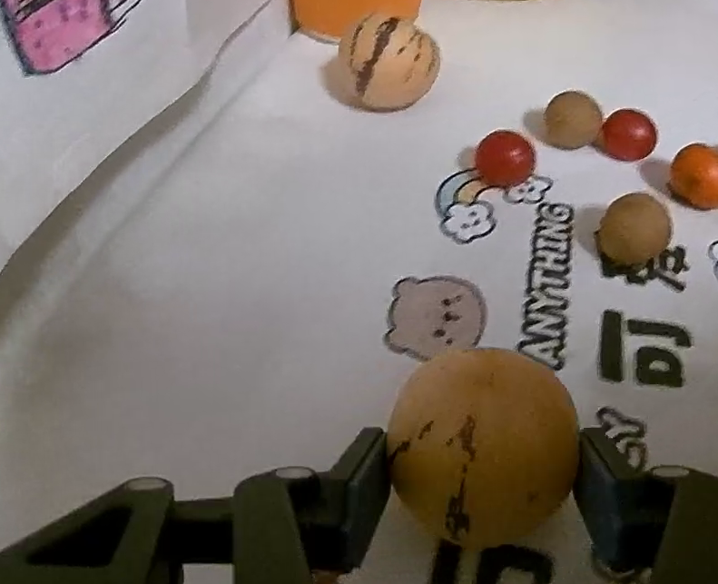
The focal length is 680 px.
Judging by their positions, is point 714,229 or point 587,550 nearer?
point 587,550

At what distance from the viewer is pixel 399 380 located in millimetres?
205

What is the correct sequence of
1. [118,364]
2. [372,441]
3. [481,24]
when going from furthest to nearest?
[481,24] → [118,364] → [372,441]

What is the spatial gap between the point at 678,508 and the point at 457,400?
61 millimetres

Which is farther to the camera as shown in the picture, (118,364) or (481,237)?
(481,237)

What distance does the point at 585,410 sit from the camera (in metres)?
0.19

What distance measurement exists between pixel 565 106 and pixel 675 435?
162mm

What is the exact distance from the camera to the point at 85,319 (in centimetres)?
22.4

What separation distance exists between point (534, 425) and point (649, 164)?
0.653ft

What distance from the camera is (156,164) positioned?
27.8 centimetres

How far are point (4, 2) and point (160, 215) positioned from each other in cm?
11.3

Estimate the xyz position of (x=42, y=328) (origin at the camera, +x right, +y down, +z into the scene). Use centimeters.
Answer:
(-11.3, 1.3, 22.0)

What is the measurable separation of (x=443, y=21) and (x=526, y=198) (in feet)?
0.61

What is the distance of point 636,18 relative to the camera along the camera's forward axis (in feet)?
1.35

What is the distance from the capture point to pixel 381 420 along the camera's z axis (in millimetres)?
194

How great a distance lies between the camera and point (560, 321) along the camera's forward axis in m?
0.22

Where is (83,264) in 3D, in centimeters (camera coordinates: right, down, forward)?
(-10.5, -1.0, 24.0)

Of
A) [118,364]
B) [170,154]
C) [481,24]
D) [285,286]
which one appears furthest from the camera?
[481,24]

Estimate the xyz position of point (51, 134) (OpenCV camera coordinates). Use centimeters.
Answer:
(-10.2, -5.0, 20.0)

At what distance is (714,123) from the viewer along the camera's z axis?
1.034 feet

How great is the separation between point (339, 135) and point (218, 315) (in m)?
0.12

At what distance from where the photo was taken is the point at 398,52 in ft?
0.95

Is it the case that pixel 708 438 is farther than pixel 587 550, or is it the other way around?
pixel 708 438
